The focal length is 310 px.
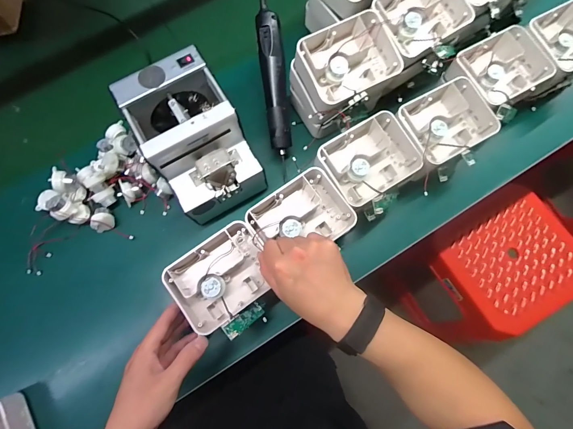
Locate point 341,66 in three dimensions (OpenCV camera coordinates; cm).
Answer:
(7.5, -20.2, 42.8)

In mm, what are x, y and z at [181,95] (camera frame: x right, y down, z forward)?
(-146, -166, 438)

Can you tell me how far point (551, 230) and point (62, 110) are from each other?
3.566 ft

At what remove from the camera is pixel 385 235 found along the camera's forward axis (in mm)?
490

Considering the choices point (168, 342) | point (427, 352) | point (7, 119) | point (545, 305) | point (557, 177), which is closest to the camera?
point (427, 352)

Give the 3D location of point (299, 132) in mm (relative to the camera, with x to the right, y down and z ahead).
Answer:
(23, -142, 544)

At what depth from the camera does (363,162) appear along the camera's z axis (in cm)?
43.8

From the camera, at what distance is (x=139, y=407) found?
1.057 feet

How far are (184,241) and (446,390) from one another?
1.389 feet

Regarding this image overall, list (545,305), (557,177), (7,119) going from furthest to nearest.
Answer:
(557,177) → (545,305) → (7,119)

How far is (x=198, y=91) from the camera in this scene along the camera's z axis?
1.443 ft

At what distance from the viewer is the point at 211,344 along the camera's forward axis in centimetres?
46.4

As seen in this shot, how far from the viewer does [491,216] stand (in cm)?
74.0

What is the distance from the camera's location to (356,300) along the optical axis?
33.7 cm

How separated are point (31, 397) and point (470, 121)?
773 millimetres

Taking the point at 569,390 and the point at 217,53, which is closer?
the point at 217,53

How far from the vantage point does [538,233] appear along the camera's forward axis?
73.1 cm

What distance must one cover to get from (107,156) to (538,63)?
68.9 centimetres

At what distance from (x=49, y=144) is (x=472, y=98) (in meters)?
0.76

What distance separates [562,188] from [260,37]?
136.8 centimetres

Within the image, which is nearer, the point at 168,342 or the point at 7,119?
the point at 168,342

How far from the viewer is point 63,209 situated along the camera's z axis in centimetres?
46.5

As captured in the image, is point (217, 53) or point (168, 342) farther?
point (217, 53)
